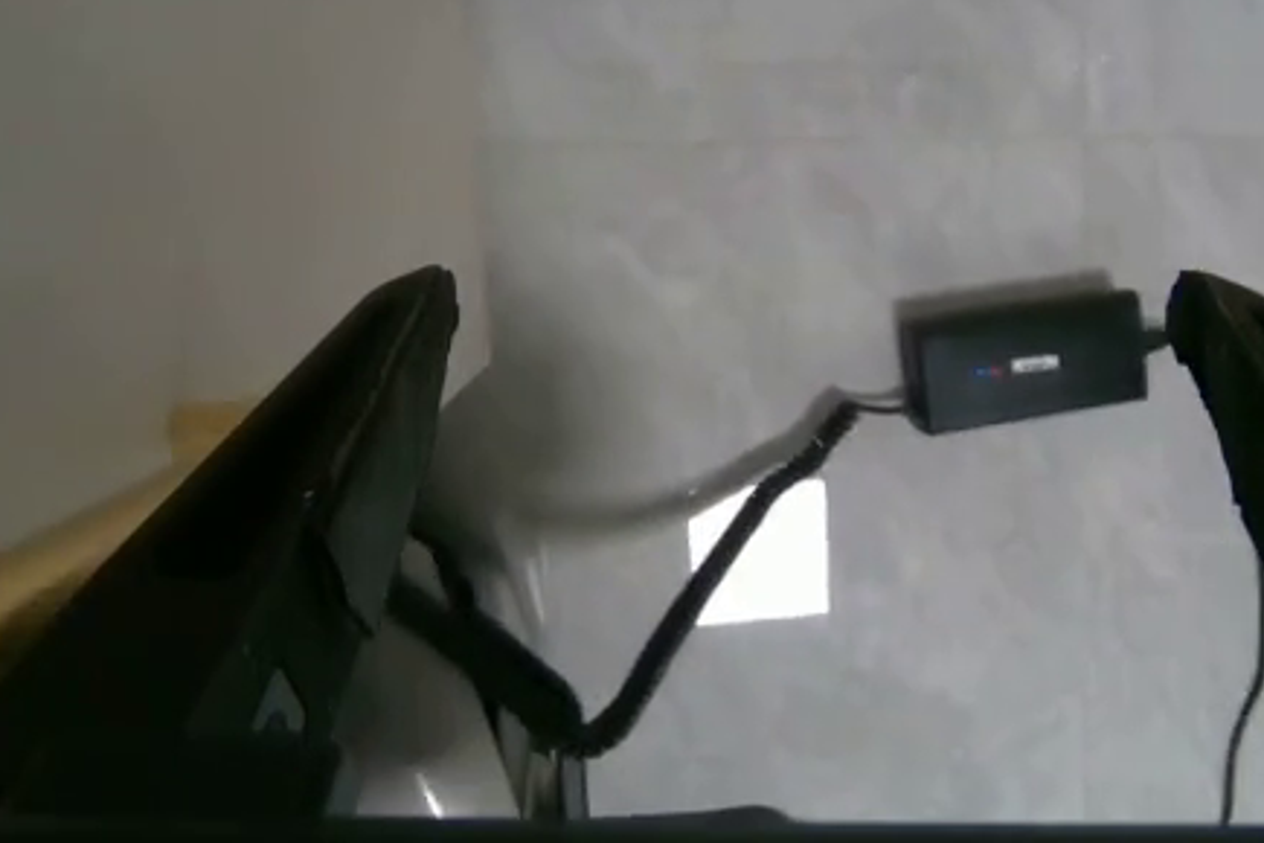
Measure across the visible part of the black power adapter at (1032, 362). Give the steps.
Real size ≈ 9.8 cm
Endpoints: (1024, 301), (1039, 413)
Size in the image = √((1039 - 1024)² + (413 - 301)²) = 113 px
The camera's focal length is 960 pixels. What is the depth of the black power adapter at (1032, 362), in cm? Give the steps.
Depth = focal length · real size / size in the image = 960 · 9.8 / 113 = 83.3 cm
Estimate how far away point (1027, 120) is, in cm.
85.5
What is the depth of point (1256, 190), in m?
0.904
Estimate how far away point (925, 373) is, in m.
0.801
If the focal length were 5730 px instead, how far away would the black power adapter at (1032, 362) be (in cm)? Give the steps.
Depth = focal length · real size / size in the image = 5730 · 9.8 / 113 = 496.9 cm
